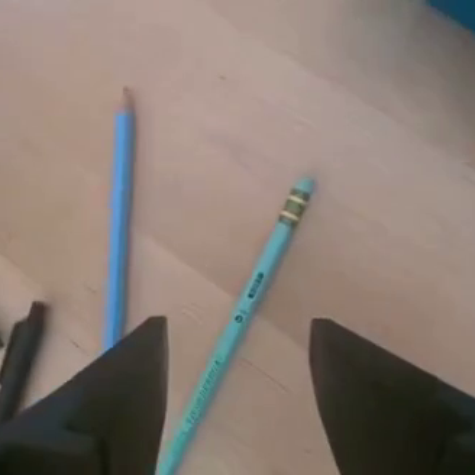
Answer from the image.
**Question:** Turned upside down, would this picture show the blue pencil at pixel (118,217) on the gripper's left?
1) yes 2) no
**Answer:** 2

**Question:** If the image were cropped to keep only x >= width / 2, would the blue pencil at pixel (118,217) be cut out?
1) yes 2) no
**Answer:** 1

